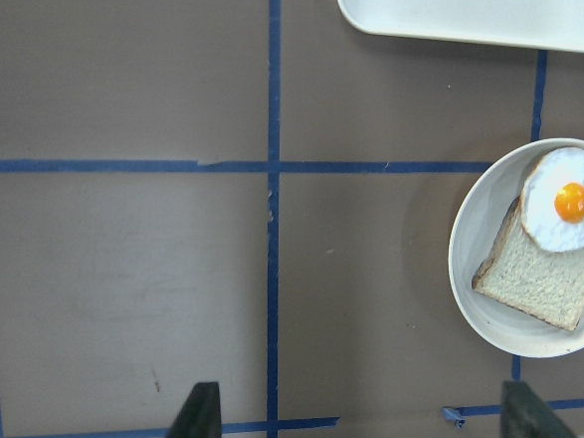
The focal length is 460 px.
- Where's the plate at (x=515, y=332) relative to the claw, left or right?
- right
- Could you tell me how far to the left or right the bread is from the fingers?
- right by 18.6 centimetres
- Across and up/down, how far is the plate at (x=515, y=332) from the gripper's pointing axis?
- right by 16.4 centimetres and down by 6.8 centimetres
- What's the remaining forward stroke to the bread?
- approximately 24.8 centimetres
